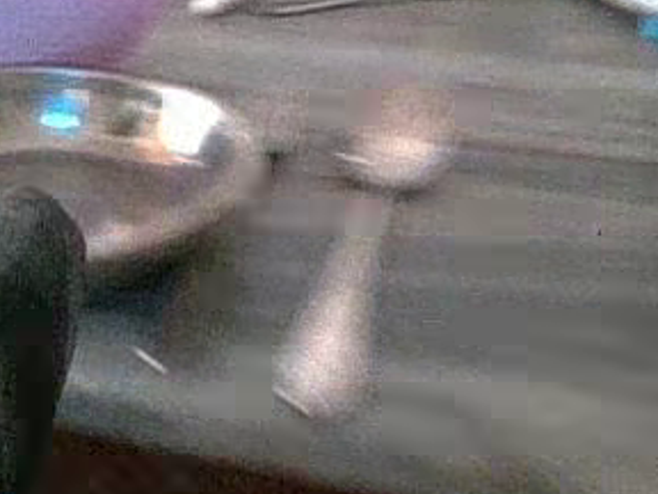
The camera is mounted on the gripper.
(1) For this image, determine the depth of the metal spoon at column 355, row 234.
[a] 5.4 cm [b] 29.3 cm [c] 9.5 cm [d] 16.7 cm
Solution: [b] 29.3 cm
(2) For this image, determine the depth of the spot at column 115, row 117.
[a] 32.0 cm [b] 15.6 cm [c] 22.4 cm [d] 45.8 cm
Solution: [a] 32.0 cm
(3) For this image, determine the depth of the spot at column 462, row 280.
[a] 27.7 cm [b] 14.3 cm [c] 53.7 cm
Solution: [a] 27.7 cm
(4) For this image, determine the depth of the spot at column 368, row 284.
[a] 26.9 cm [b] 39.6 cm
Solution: [a] 26.9 cm
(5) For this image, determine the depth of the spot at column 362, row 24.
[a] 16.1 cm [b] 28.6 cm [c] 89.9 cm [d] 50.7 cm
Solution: [d] 50.7 cm
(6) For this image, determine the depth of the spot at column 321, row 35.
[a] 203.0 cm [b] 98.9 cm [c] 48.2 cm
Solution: [c] 48.2 cm
